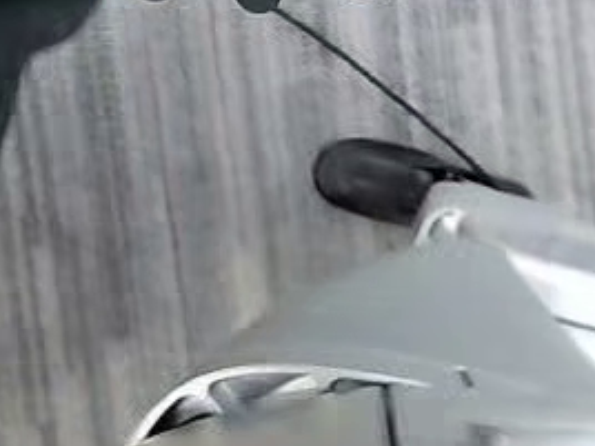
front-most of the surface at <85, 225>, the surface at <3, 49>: The surface at <3, 49>
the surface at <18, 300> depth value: 25.6 inches
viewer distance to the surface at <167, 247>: 25.2 inches
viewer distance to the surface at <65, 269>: 25.4 inches
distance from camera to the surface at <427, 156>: 24.3 inches
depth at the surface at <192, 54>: 24.2 inches
